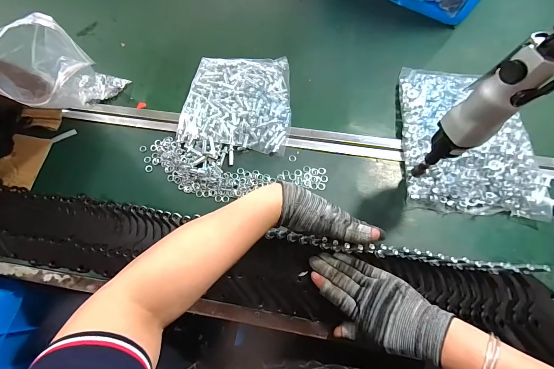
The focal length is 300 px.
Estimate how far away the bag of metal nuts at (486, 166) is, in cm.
50.5
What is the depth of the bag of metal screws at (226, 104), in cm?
56.1
